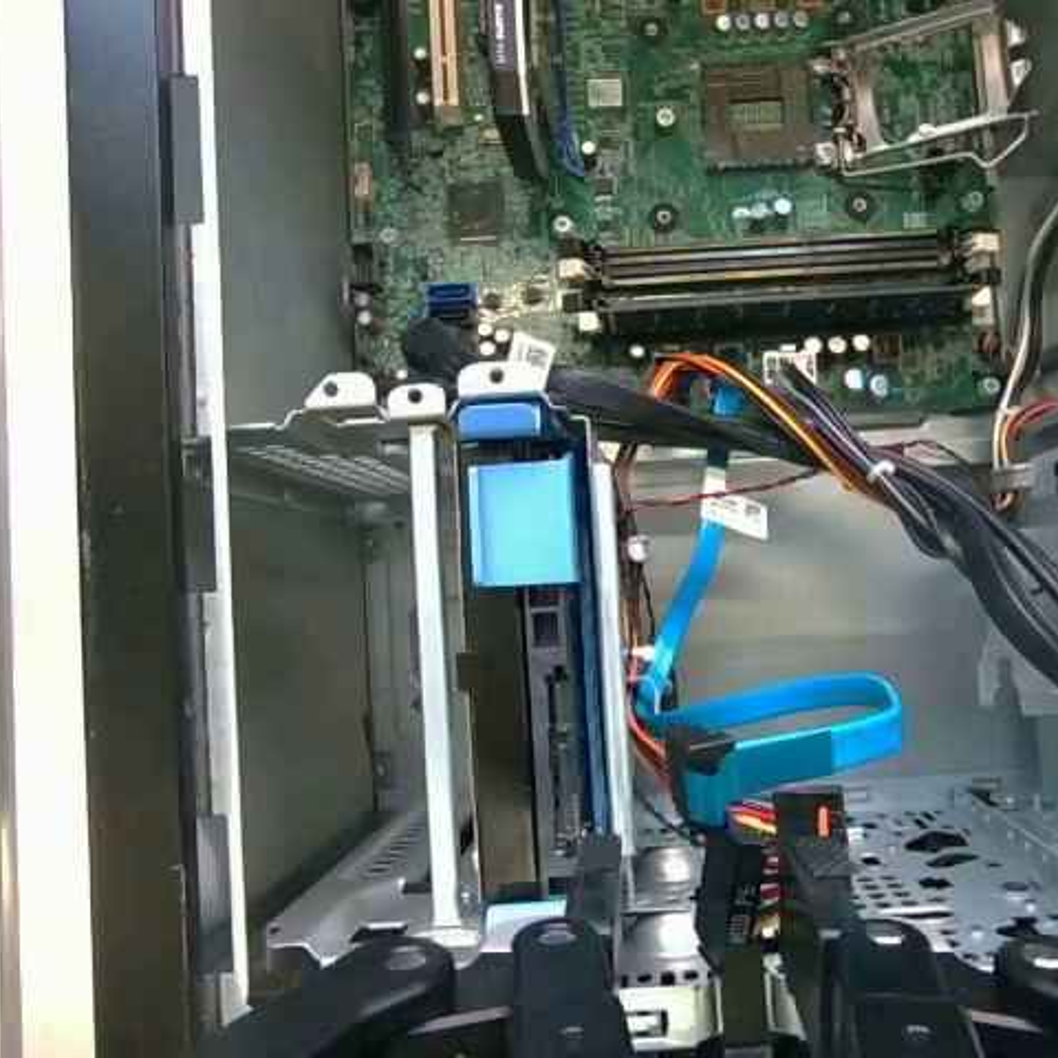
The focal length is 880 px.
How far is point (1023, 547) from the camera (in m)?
0.25
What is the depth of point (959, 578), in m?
0.34
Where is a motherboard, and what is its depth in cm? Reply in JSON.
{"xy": [602, 177], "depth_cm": 33.4}
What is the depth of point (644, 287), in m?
0.32
